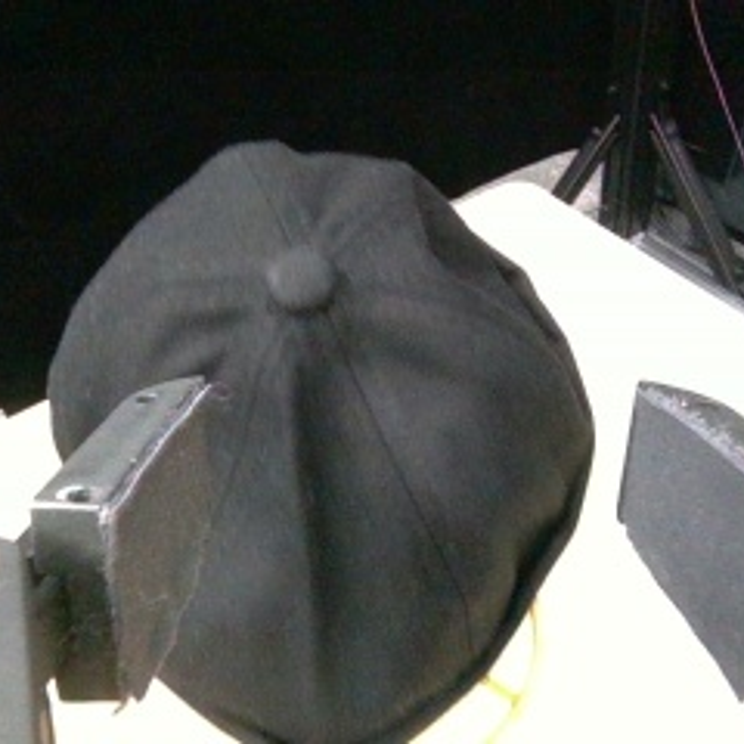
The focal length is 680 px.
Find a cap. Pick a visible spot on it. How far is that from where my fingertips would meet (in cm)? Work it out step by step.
Where the fingertips would meet: at (402, 411), depth ≈ 11.2 cm
Cap: at (330, 451), depth ≈ 16.3 cm
Ahead = object depth − fingertip depth = 16.3 − 11.2 = 5.1 cm
Right of the fingertips ≈ -1.3 cm
Down from the fingertips ≈ 1.3 cm
Straight-line distance = √(ahead² + right² + down²) = √(5.1² + (-1.3)² + 1.3²) = 5.4 cm
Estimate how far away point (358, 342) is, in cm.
16.2
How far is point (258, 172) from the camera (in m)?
0.186
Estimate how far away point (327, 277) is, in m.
0.159
